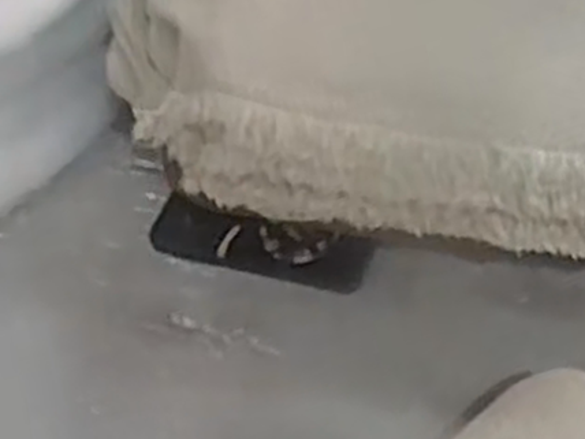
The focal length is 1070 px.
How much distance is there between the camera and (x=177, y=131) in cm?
70.9

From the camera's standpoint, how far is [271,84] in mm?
691

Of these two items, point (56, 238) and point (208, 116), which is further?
point (56, 238)

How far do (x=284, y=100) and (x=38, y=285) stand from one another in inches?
9.32

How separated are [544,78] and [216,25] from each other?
0.21m

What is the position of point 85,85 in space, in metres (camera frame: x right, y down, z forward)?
(-0.159, -0.105, 0.865)

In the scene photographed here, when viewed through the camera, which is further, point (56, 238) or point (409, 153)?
point (56, 238)

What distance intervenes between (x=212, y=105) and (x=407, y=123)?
12.3cm

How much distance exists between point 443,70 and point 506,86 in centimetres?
4.2

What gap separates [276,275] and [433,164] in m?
0.18

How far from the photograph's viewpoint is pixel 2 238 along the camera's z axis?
832 millimetres

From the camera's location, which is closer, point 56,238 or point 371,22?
point 371,22

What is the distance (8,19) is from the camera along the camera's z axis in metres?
0.73

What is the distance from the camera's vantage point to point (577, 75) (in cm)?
66.2

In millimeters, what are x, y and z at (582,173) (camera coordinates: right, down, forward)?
(172, -27, 623)

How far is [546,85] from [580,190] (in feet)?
0.26

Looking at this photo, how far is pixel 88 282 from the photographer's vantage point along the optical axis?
0.79 metres

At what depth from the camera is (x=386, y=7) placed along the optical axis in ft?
2.29

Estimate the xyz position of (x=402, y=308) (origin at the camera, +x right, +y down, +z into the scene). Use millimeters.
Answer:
(76, 61, 738)

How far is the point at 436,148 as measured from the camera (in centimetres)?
65.1

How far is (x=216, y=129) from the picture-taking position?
0.69 meters
